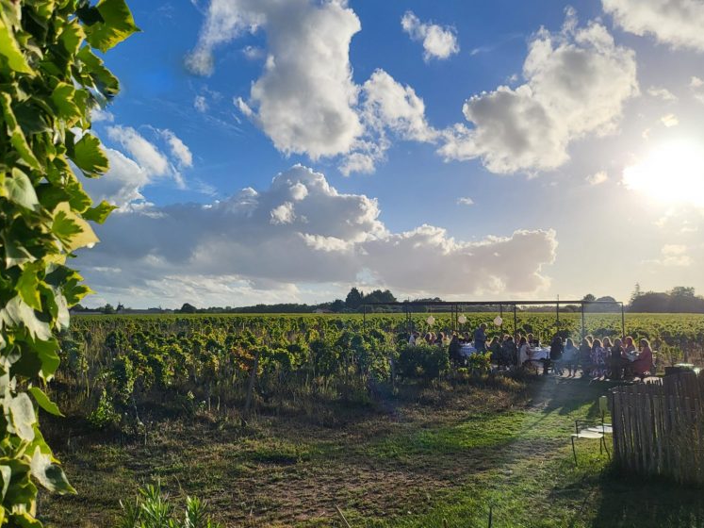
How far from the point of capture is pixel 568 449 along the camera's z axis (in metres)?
8.60

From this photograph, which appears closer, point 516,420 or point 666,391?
point 666,391

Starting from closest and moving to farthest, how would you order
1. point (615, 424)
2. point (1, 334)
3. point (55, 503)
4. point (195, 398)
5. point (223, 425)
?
point (1, 334) → point (55, 503) → point (615, 424) → point (223, 425) → point (195, 398)

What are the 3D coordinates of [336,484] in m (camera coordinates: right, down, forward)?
(-0.21, 3.05, 6.87)

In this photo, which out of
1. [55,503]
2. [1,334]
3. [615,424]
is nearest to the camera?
[1,334]

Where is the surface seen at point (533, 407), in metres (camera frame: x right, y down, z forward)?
(4.49, 3.55, 12.20)

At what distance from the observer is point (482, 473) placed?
7326mm

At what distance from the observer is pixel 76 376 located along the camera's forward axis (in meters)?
12.0

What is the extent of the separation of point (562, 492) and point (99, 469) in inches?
259

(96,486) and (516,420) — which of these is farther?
(516,420)

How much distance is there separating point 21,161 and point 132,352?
12.9 m

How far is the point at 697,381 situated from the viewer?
647 centimetres

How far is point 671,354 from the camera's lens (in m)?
21.1

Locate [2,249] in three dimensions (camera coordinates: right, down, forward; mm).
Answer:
(-814, -34, 1156)

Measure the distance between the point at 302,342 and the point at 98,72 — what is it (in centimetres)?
1426

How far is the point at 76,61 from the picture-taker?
1.51m

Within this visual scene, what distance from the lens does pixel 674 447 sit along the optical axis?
6.61 meters

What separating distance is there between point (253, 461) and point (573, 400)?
9.18 m

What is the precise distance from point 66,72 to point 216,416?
9.59 meters

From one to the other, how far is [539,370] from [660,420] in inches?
499

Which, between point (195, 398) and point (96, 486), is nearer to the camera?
point (96, 486)

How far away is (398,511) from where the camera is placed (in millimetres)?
5955

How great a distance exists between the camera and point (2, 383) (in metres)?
1.21
